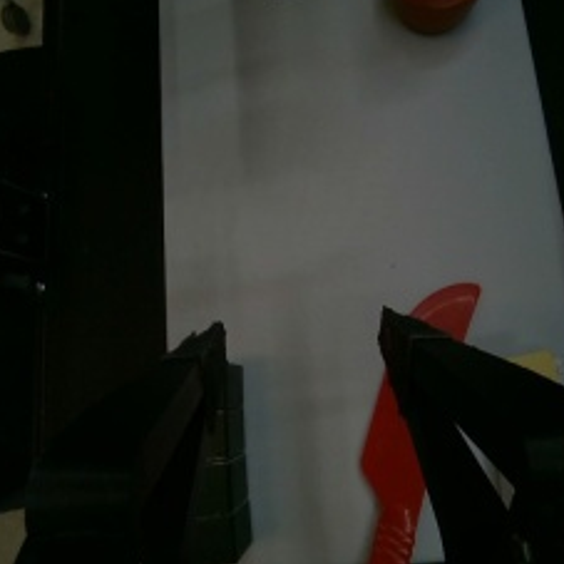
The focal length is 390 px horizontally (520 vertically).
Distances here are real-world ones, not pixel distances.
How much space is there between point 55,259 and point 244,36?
0.214m

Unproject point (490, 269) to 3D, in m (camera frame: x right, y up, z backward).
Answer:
(0.144, 0.006, -0.266)

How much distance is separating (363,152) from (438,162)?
0.055 meters

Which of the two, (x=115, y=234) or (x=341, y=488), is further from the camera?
(x=115, y=234)

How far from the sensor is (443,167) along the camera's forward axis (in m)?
0.285

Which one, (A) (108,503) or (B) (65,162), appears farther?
(B) (65,162)

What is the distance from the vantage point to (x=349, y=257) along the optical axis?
0.282 meters

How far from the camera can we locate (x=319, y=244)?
0.287m

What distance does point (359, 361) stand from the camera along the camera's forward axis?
26.7cm

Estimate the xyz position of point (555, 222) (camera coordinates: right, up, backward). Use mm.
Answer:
(189, 31, -266)

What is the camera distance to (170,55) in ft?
1.127

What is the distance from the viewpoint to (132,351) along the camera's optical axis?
0.981 ft

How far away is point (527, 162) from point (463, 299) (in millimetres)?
90

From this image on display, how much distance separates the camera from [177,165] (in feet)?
1.056

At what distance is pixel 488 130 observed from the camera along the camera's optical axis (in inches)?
11.20

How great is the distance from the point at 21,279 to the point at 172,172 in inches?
5.80

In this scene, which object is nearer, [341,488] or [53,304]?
[341,488]
